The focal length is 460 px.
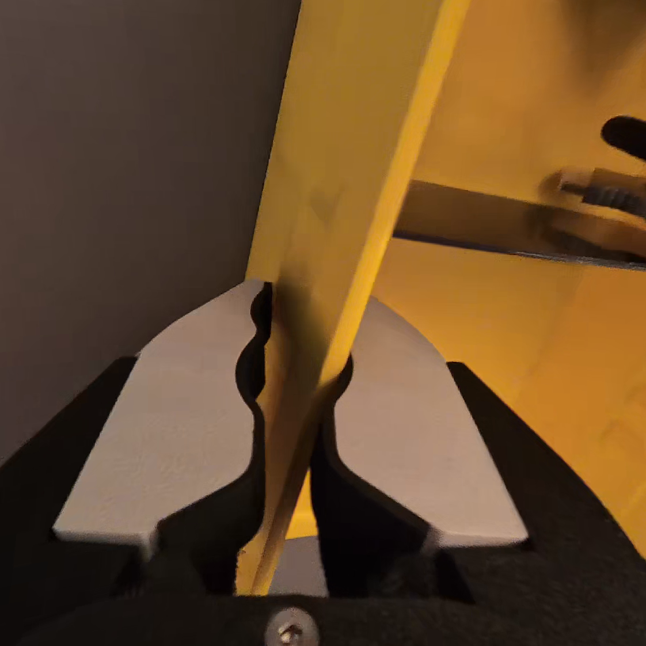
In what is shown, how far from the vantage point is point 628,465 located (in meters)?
0.236

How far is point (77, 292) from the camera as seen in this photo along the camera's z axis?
16.3 cm

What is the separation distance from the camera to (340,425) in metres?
0.081

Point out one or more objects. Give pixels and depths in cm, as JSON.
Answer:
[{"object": "big yellow bin", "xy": [421, 10], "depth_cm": 7.2}, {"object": "silver plug", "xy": [606, 193], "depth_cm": 18.8}]

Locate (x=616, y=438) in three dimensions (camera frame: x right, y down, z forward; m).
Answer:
(0.143, 0.057, 0.240)

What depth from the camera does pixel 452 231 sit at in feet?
0.409

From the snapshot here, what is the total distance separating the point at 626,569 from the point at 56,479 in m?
0.080

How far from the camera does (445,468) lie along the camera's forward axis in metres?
0.074

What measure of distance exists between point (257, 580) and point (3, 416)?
0.121m

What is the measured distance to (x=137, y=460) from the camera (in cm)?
7.2

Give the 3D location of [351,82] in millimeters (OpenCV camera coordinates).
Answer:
(5, -49, 93)

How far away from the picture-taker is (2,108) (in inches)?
5.05

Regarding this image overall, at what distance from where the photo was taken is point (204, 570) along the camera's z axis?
0.073m
